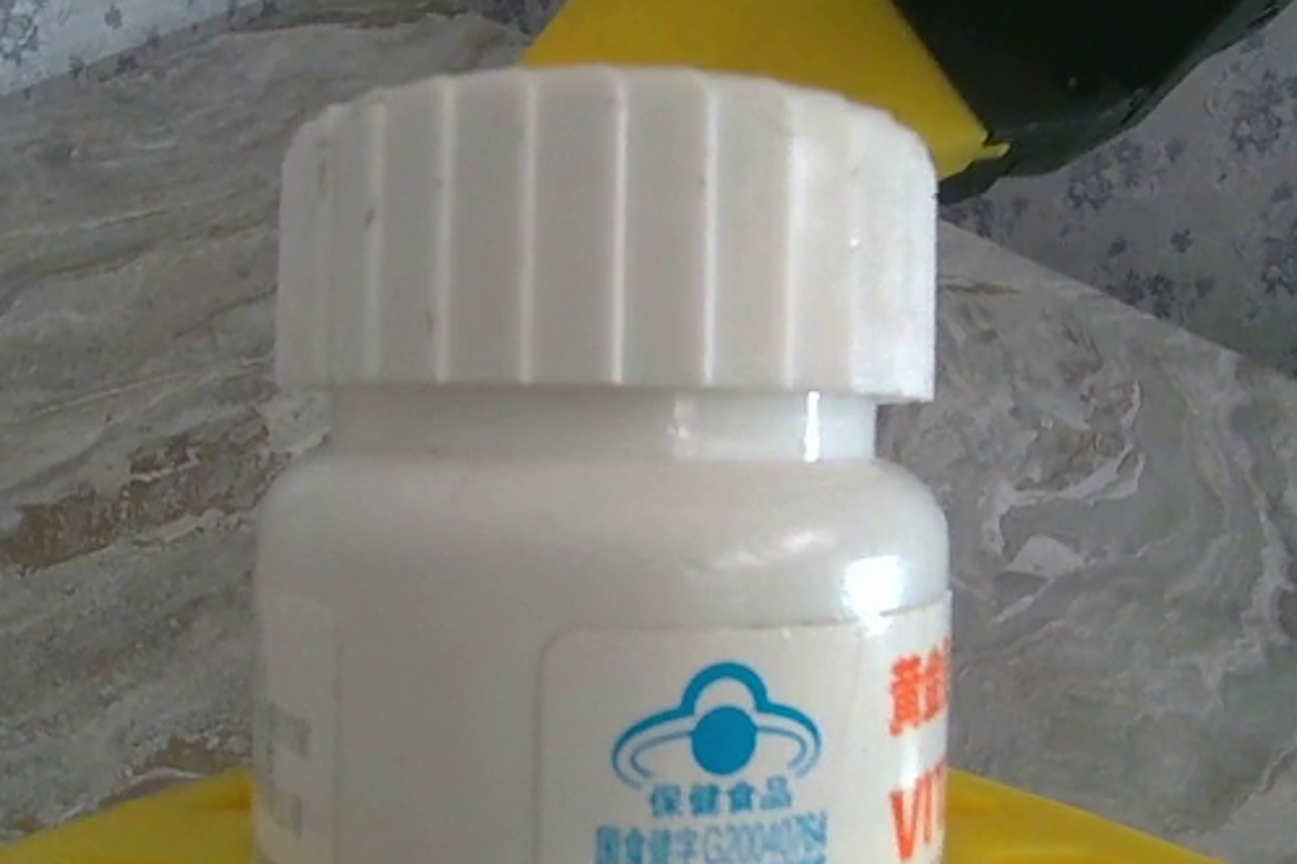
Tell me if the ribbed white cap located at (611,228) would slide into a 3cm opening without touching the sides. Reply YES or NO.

YES.

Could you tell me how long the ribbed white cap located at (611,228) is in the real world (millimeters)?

In the real world, the longest dimension of the ribbed white cap located at (611,228) is about 38mm.

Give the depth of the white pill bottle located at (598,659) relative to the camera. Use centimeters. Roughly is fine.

The white pill bottle located at (598,659) lies at roughly 5cm from the camera.

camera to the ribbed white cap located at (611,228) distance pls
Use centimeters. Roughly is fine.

In camera coordinates, the ribbed white cap located at (611,228) has a depth of 5cm.

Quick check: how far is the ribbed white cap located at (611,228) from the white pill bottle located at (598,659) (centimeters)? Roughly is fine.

Measured point to point, the ribbed white cap located at (611,228) and the white pill bottle located at (598,659) are 2cm apart.

